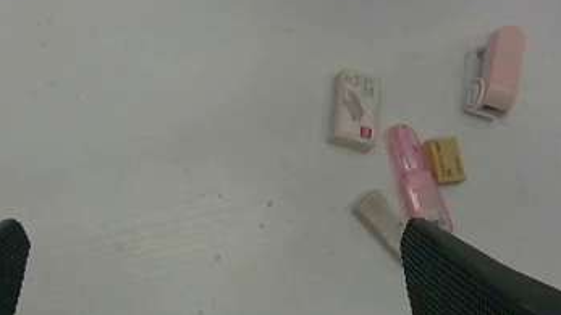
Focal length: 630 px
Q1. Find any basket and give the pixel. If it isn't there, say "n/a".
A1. n/a

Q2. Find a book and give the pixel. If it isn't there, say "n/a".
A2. n/a

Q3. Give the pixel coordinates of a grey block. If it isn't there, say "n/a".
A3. (377, 222)

